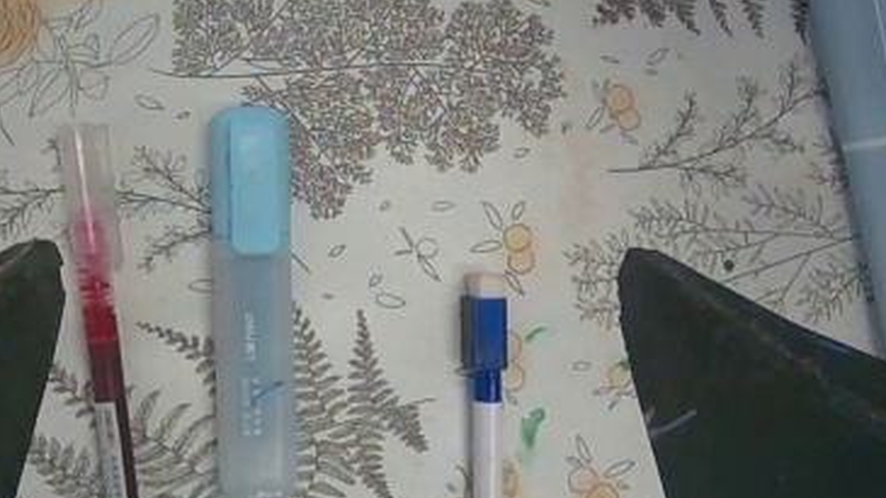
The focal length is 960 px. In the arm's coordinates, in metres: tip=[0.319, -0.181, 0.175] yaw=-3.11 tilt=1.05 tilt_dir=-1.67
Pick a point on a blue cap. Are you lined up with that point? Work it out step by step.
Blue cap: pixel (251, 134)
Going straight down, the gripper lands at: (238, 286)
Offset right in the image ≈ 0.001 m
Offset up in the image ≈ 0.045 m
Image right, in the arm's axes = (cos(yaw), sin(yaw)) = (cos(-3.11), sin(-3.11)) = (-1.000, -0.032)
Image up, in the arm's axes = (-sin(yaw), cos(yaw)) = (0.032, -1.000)
Move = offset right × image right + offset up × image up = 0.001 × (-1.000, -0.032) + 0.045 × (0.032, -1.000) = (0.000, -0.045) m
Goal = tip + move = (0.319, -0.181) + (0.000, -0.045) = (0.319, -0.226) m
Length of the move = √(0.000² + (-0.045)²) = 0.045 m
Lined up (within 0.02 m)? 0.045 ≥ 0.02, so no
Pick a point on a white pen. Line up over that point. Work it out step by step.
White pen: pixel (481, 290)
Going straight down, the gripper lands at: (238, 286)
Offset right in the image ≈ 0.079 m
Offset up in the image ≈ 0.000 m
Image right, in the arm's axes = (cos(yaw), sin(yaw)) = (cos(-3.11), sin(-3.11)) = (-1.000, -0.032)
Image up, in the arm's axes = (-sin(yaw), cos(yaw)) = (0.032, -1.000)
Move = offset right × image right + offset up × image up = 0.079 × (-1.000, -0.032) + 0.000 × (0.032, -1.000) = (-0.079, -0.003) m
Goal = tip + move = (0.319, -0.181) + (-0.079, -0.003) = (0.240, -0.184) m
Length of the move = √((-0.079)² + (-0.003)²) = 0.079 m
Lined up to begin with (within 0.02 m)? 0.079 ≥ 0.02, so no
